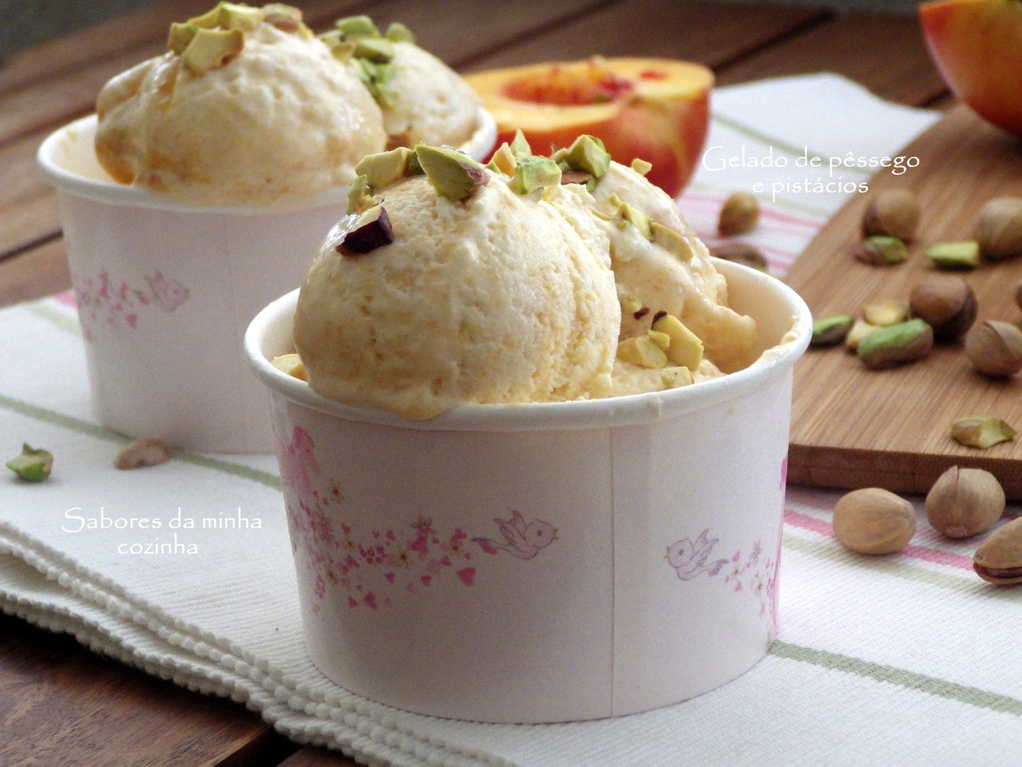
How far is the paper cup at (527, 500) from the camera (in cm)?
60.3
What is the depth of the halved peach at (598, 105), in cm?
85.0
